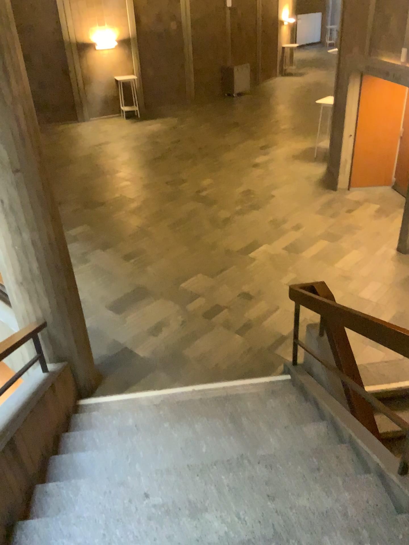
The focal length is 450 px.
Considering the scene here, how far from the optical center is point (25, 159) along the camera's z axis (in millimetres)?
3053

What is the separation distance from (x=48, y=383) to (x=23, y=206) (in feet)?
4.20

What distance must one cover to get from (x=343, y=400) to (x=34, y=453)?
2171 mm

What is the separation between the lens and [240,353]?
4707 millimetres

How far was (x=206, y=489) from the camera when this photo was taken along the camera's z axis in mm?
2533

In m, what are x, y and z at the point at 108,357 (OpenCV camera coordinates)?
(-1.00, 0.96, 4.78)

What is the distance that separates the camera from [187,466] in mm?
2795

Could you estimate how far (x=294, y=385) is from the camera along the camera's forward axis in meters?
3.98

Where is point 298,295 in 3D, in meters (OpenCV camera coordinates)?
(0.76, 0.23, 3.62)

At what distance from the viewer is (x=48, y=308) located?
11.9 ft

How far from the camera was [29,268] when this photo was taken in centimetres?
344

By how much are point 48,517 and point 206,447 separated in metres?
1.05

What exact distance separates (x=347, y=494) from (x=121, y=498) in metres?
1.22

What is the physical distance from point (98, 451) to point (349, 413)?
5.76 ft

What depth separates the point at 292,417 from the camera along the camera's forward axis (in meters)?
3.35

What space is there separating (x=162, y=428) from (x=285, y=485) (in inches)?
46.8

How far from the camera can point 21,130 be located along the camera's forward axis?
2.97 meters

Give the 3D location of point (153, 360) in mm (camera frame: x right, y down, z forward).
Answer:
(-522, 970, 4715)
